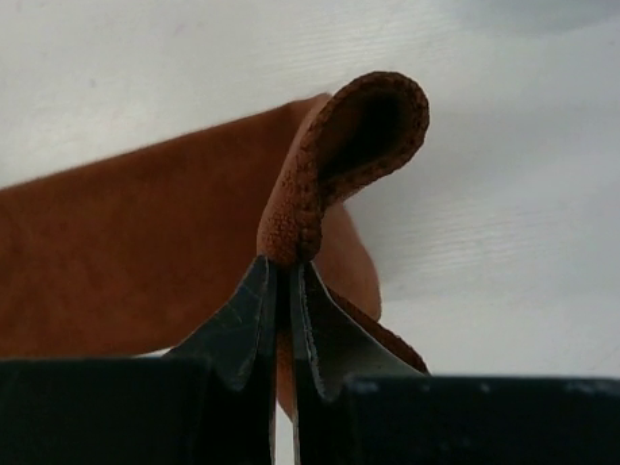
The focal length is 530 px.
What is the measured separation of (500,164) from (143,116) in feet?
0.822

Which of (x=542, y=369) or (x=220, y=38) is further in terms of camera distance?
(x=220, y=38)

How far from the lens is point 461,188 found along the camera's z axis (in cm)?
36.6

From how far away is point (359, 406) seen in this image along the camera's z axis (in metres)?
0.036

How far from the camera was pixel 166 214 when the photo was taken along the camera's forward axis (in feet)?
1.244

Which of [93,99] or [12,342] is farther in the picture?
[12,342]

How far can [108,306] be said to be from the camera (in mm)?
392

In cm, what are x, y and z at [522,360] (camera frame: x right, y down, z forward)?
(15.0, 9.0, 38.6)

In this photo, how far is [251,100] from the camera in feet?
1.197

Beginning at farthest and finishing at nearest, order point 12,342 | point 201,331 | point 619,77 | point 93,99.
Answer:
point 12,342, point 93,99, point 619,77, point 201,331

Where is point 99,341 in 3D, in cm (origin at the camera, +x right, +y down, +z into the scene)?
(-15.9, 8.2, 39.8)

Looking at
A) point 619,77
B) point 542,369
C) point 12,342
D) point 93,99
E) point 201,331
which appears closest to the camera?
point 542,369

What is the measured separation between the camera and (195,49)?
1.184 ft

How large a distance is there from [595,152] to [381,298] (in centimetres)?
17.3

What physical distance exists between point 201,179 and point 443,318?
0.650 feet

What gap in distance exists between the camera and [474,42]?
348mm

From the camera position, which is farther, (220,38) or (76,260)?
(76,260)

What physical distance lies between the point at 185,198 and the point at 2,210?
14.3 centimetres

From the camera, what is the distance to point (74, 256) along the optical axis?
38.7 centimetres

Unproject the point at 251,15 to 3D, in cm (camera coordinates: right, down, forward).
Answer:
(-4.0, -14.8, 35.4)

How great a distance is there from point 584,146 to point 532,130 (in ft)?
0.116

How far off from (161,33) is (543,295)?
1.061 feet

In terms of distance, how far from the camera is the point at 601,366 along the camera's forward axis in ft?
1.259
